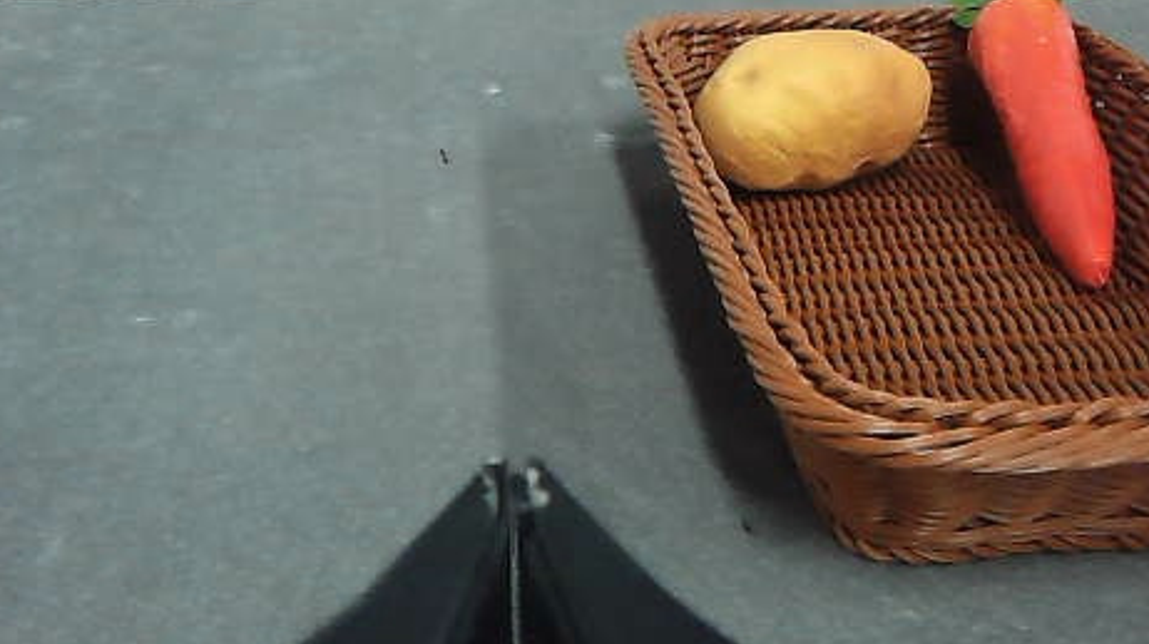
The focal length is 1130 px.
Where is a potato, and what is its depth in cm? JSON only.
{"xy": [812, 108], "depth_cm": 42.5}
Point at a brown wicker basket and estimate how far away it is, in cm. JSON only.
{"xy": [978, 406], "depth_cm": 24.4}
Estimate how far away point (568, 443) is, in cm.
33.9
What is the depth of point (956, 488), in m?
0.265
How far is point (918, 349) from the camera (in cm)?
36.1
